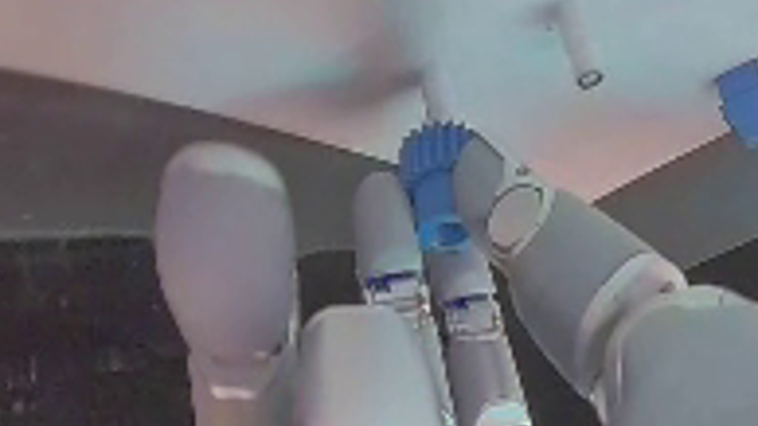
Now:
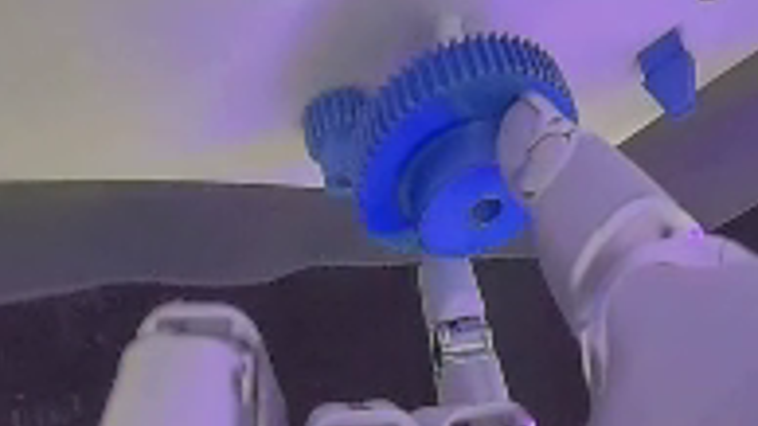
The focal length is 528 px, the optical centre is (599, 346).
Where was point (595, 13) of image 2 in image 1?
[695, 34]
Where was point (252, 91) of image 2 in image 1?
[342, 43]
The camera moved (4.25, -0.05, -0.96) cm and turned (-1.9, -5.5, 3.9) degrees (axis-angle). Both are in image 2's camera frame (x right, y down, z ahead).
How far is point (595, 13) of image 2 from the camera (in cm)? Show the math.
Same point in image 1: (695, 34)
Lens distortion: too large to triangulate
Estimated depth ≈ 16.5 cm
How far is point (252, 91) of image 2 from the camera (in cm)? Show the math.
Same point in image 1: (342, 43)
Lens distortion: too large to triangulate
Estimated depth ≈ 12.1 cm
